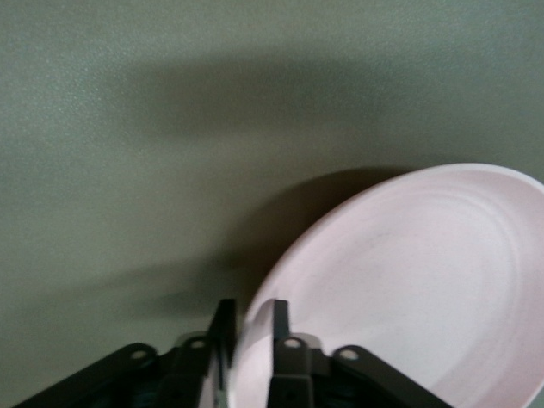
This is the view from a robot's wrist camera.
Estimate the distance between the camera and the pink plate at 427,281. Answer in a sentence.

The distance from the camera to the pink plate at 427,281 is 17.0 centimetres.

From where the camera stands, is the spot at pixel 234,39 or the spot at pixel 447,351 closer? Answer in a sentence.

Of the two, the spot at pixel 234,39 and the spot at pixel 447,351, the one nearest the camera is the spot at pixel 234,39.

What distance is there between the spot at pixel 447,351 and the spot at pixel 194,267? Answer in a sentence.

The estimated distance from the spot at pixel 194,267 to the spot at pixel 447,351 is 14.8 centimetres.

I want to know how far the spot at pixel 460,318 is from the camera. Answer in a sentence.

Along the camera's viewing axis, the spot at pixel 460,318 is 18.0 centimetres out.

